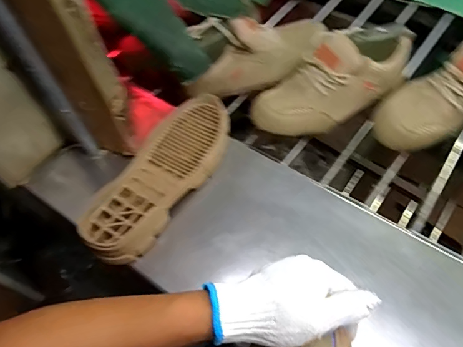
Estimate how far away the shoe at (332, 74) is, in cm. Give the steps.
Edges: (279, 135), (401, 26)
Actual size across the line of sight ≈ 25.2 cm
Apparent size = √((401 - 279)² + (135 - 26)²) = 164 px
Focal length ≈ 410 px
Distance = focal length · actual size / apparent size = 410 · 25.2 / 164 = 63.0 cm
